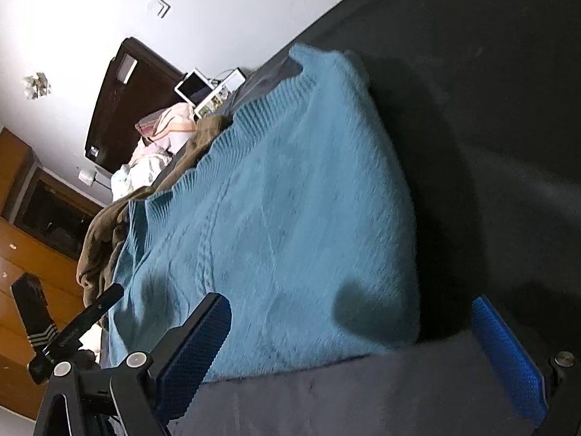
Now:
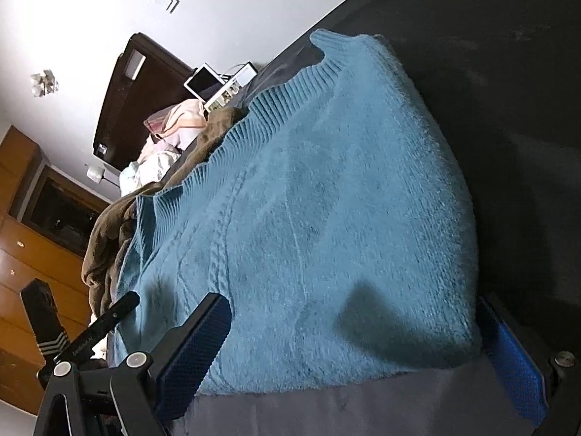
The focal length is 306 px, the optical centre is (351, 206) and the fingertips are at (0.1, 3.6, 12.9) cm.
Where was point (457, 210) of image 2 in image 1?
[396, 217]
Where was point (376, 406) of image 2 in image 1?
[336, 387]
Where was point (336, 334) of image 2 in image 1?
[299, 322]
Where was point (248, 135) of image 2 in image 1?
[233, 144]
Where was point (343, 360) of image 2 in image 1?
[304, 344]
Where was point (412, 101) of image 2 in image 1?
[368, 120]
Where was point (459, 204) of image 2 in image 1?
[398, 212]
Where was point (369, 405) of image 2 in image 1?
[331, 386]
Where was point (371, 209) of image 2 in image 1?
[329, 216]
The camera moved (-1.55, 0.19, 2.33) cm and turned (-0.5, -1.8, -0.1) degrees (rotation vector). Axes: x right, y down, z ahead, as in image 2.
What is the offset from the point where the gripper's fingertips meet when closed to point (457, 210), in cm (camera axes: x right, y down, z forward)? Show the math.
Same point in image 1: (396, 217)
Lens distortion: too large to triangulate
Estimated depth ≈ 11.4 cm
Right of the camera ≈ 4.1 cm
Down from the camera ≈ 0.1 cm
From the fingertips = (right, down, depth) − fingertips = (4.1, 0.1, 11.4) − (0.1, 3.6, 12.9) = (4.0, -3.5, -1.5) cm
Between the fingers? no
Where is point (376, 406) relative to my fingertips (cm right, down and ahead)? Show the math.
Same point in image 1: (336, 387)
Lens distortion: too large to triangulate
Estimated depth ≈ 12.9 cm
Right of the camera ≈ 1.2 cm
Down from the camera ≈ 10.0 cm
From the fingertips = (right, down, depth) − fingertips = (1.2, 10.0, 12.9) − (0.1, 3.6, 12.9) = (1.1, 6.4, 0.0) cm
Between the fingers? no
